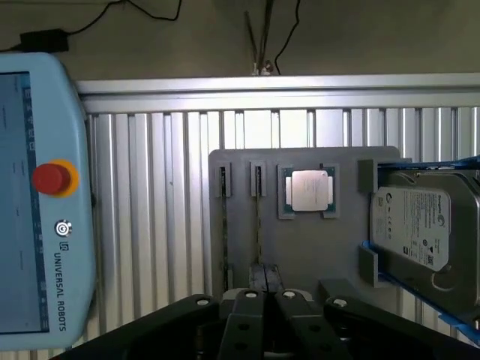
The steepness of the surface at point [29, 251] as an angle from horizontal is 3°.
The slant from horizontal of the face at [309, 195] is 1°.
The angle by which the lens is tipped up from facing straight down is 1°.
